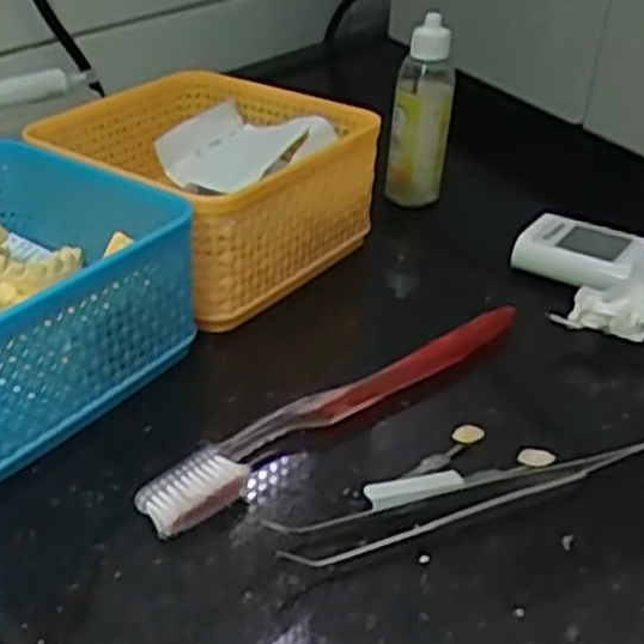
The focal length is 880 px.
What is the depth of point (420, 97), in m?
0.484
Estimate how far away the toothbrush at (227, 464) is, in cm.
32.8
